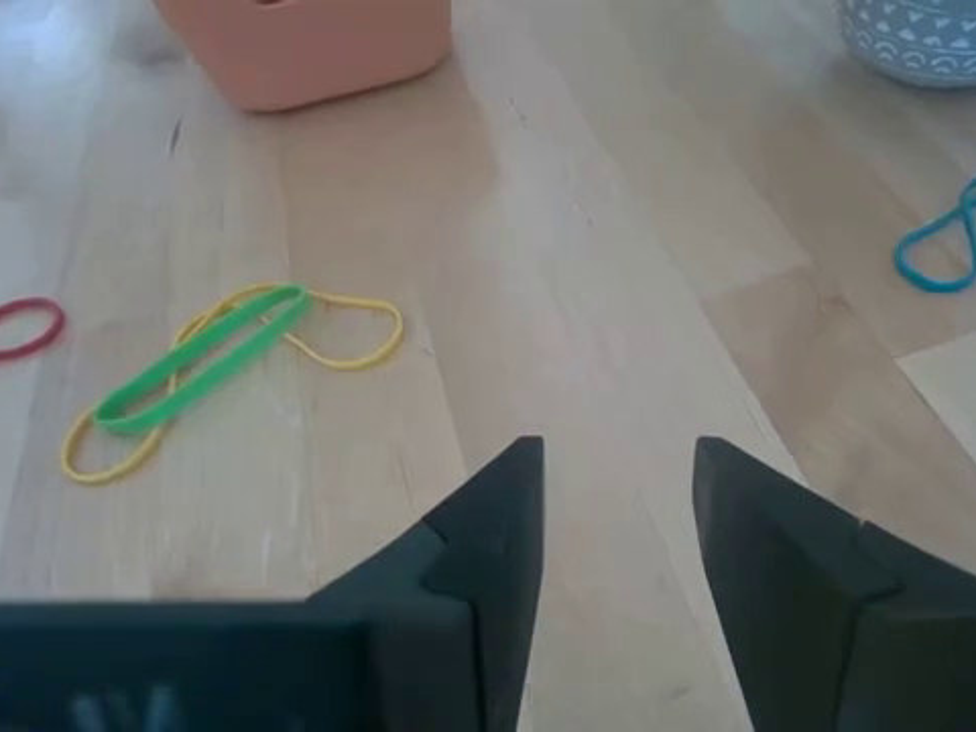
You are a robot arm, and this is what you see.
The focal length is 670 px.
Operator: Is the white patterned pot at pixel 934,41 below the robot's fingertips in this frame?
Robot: no
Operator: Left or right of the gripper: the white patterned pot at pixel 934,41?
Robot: right
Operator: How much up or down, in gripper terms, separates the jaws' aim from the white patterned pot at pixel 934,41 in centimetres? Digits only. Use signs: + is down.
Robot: -8.6
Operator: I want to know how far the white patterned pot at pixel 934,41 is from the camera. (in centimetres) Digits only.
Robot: 26.7
